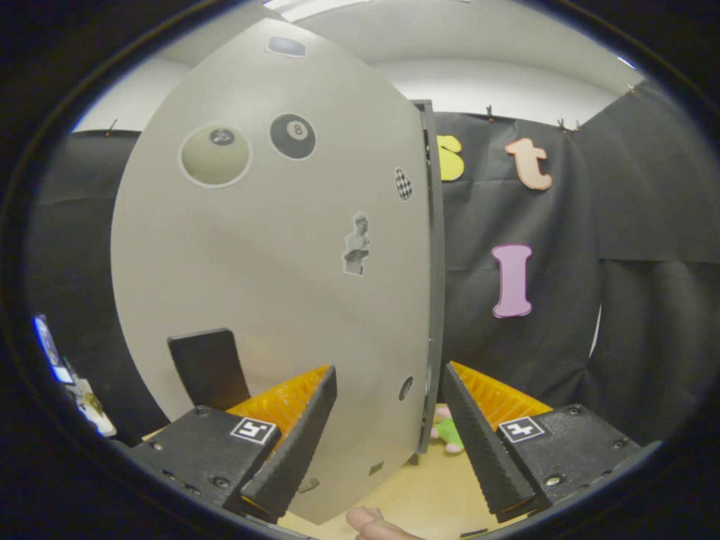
Question: So is the spot at pixel [503, 238] further from the camera than 34 cm, would you say? Answer in JSON.
Answer: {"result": true}

Question: Depth of the spot at pixel [492, 376] from the viewer, in cm? Answer in JSON.
Answer: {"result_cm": 82.9}

Question: How much distance separates the camera from the spot at pixel [419, 153], in cm? Answer in JSON.
Answer: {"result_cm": 35.1}

